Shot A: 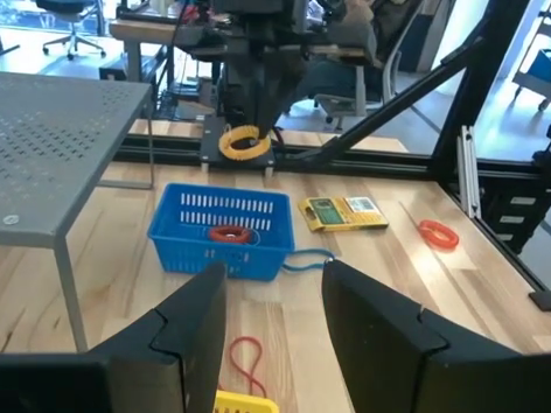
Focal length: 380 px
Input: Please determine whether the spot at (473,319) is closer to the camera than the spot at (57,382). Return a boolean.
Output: False
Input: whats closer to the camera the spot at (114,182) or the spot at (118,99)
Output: Between the spot at (118,99) and the spot at (114,182), the nearer to the camera turns out to be the spot at (118,99).
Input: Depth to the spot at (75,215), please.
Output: The distance between the lens and the spot at (75,215) is 24.9 cm.
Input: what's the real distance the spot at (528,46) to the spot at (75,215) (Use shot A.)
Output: In the real scene, the spot at (528,46) and the spot at (75,215) are separated by 494.6 cm, point to point.
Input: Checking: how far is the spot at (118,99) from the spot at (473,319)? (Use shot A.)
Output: The segment joining the spot at (118,99) and the spot at (473,319) has a length of 46.7 cm.
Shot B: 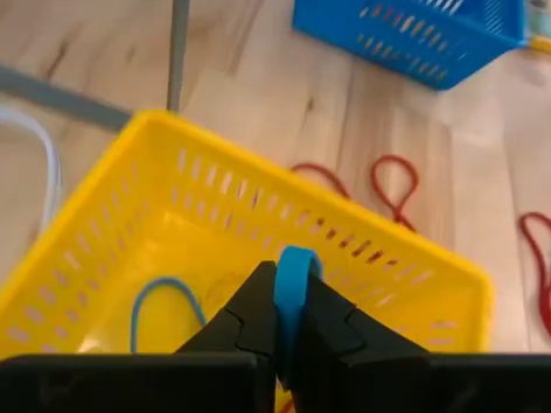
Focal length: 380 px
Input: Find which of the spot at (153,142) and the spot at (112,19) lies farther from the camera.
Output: Of the spot at (153,142) and the spot at (112,19), the camera is farther from the spot at (112,19).
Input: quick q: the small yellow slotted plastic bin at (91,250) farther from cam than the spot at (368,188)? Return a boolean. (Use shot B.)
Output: False
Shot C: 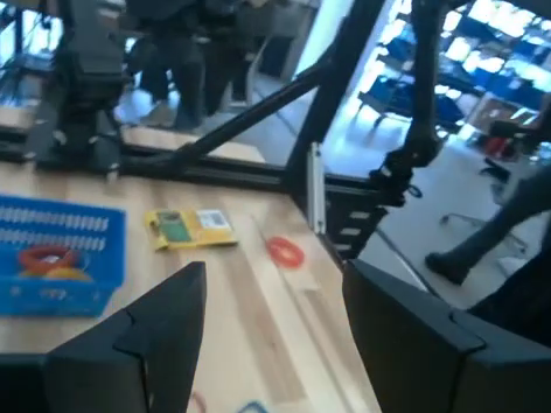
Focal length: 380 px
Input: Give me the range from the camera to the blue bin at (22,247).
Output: From the lens, the blue bin at (22,247) is about 37.0 cm away.
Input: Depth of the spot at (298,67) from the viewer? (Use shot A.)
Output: From the lens, the spot at (298,67) is about 33.3 cm away.
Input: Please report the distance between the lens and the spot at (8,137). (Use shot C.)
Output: Along the camera's viewing axis, the spot at (8,137) is 51.2 cm out.
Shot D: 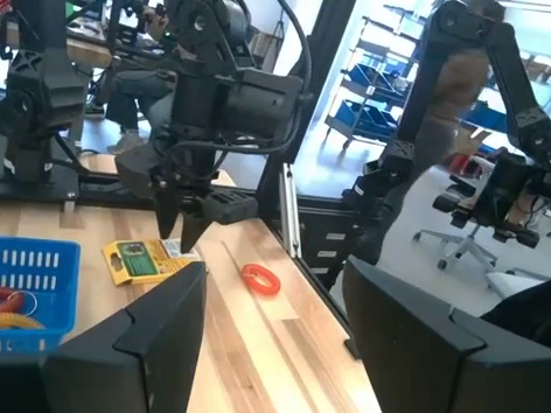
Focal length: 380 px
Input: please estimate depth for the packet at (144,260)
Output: Along the camera's viewing axis, the packet at (144,260) is 43.7 cm out.
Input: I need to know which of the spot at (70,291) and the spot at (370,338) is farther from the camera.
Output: Of the spot at (70,291) and the spot at (370,338), the one farther from the camera is the spot at (70,291).
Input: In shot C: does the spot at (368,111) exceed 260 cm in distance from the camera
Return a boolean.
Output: True
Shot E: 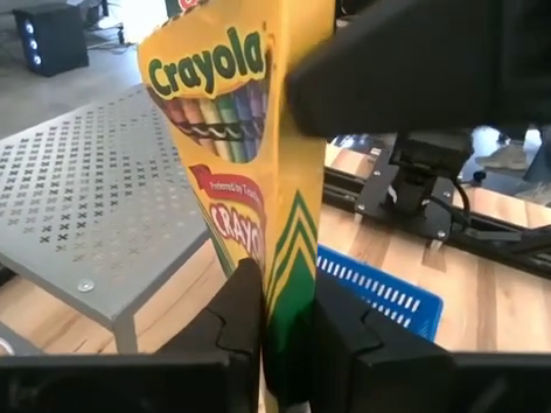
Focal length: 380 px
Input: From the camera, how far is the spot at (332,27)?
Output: The spot at (332,27) is at a depth of 6.1 cm.
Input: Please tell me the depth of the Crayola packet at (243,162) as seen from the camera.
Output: In this image, the depth of the Crayola packet at (243,162) is roughly 8.8 cm.
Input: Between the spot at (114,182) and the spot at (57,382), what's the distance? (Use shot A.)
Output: The distance of the spot at (114,182) from the spot at (57,382) is about 57.2 cm.
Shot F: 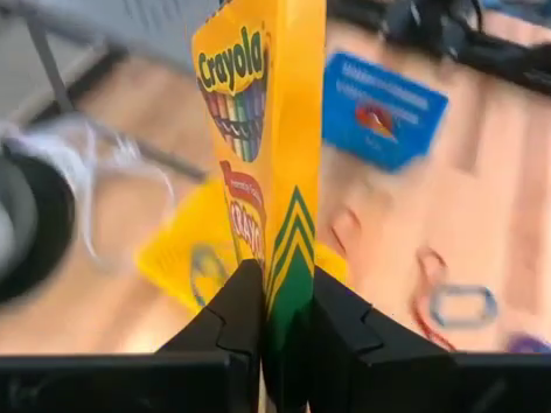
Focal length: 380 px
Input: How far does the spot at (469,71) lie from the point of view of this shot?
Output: The scene depth at the spot at (469,71) is 60.8 cm.
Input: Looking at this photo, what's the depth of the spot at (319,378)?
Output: In camera coordinates, the spot at (319,378) has a depth of 7.5 cm.
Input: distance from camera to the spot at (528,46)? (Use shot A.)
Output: Looking through the camera, the spot at (528,46) is about 405.5 cm away.
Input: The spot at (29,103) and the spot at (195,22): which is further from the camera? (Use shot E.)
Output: Depth comparison of the spot at (29,103) and the spot at (195,22): the farther is the spot at (29,103).
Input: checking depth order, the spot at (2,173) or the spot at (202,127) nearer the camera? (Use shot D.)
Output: Of the spot at (2,173) and the spot at (202,127), the camera is closer to the spot at (202,127).
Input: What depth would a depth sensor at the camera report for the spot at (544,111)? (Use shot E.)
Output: Relative to the camera, the spot at (544,111) sits at a depth of 6.8 cm.
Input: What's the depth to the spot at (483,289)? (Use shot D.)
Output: The spot at (483,289) lies at roughly 282.6 cm from the camera.
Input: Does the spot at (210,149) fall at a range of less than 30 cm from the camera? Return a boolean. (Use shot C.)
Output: False
